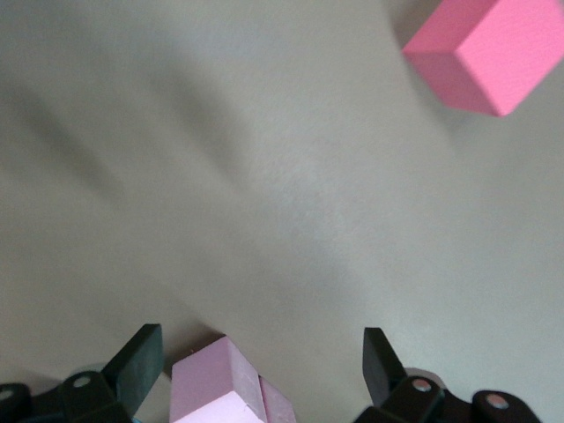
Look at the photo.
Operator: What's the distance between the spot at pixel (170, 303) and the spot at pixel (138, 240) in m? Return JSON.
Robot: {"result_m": 0.065}
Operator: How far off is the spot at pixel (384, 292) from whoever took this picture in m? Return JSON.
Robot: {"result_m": 0.340}
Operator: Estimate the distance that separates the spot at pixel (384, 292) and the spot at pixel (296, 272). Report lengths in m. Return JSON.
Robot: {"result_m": 0.099}
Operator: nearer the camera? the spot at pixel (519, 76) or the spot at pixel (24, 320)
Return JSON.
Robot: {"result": "spot at pixel (519, 76)"}
